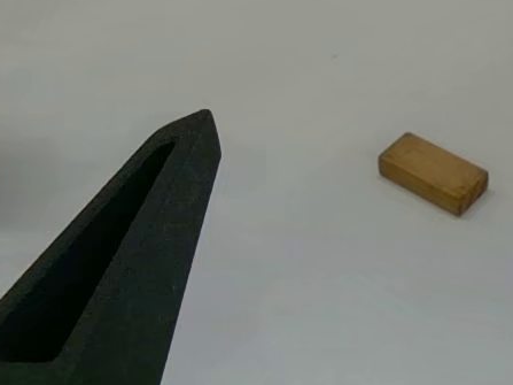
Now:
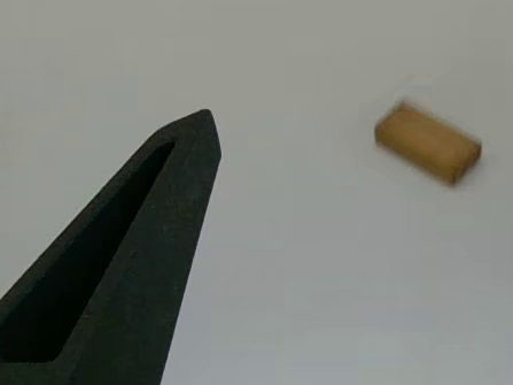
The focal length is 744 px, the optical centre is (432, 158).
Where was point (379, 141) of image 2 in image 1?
[382, 172]
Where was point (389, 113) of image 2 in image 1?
[394, 144]
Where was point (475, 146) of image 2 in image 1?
[482, 174]
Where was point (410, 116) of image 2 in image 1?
[415, 145]
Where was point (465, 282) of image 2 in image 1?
[473, 314]
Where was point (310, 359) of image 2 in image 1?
out of view
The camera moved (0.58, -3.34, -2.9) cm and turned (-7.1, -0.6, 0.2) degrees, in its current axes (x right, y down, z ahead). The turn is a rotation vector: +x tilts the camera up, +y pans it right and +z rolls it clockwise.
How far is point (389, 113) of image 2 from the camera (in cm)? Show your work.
In image 1: (394, 144)
Lens distortion: small
With the camera's turn undone = (394, 144) rotated by (7.1, 0.6, -0.2) degrees = (401, 51)
Parallax in y = 51 - 113 = -62 px
Pixels from centre = 51 - 158 = -107 px
Depth = (focal length * move down - pixels from centre * move ahead) / parallax = (744 * (-3.34) - (-107) * (-2.9)) / (-62) = (-2484.96 - 310.3) / (-62) = -2795.26 / (-62) = 45.1 cm
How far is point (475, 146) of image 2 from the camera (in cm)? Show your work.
In image 1: (482, 174)
Lens distortion: small
With the camera's turn undone = (482, 174) rotated by (7.1, 0.6, -0.2) degrees = (490, 81)
Parallax in y = 81 - 146 = -65 px
Pixels from centre = 81 - 158 = -77 px
Depth = (focal length * move down - pixels from centre * move ahead) / parallax = (744 * (-3.34) - (-77) * (-2.9)) / (-65) = (-2484.96 - 223.3) / (-65) = -2708.26 / (-65) = 41.7 cm
